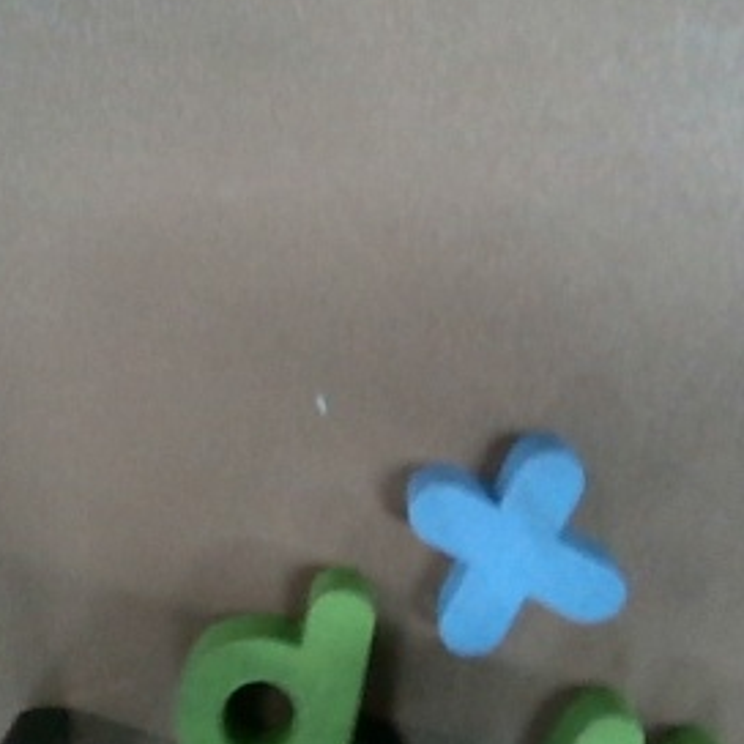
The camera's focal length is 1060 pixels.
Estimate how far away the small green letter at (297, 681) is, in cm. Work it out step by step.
Physical span ≈ 2.3 cm
Edge pixels: (188, 660), (360, 693)
Apparent span = √((360 - 188)² + (693 - 660)²) = 175 px
Distance = focal length × physical span / apparent span = 1060 × 2.3 / 175 = 13.9 cm
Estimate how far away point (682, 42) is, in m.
0.12
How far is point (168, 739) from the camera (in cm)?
15.3
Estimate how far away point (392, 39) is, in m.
0.12
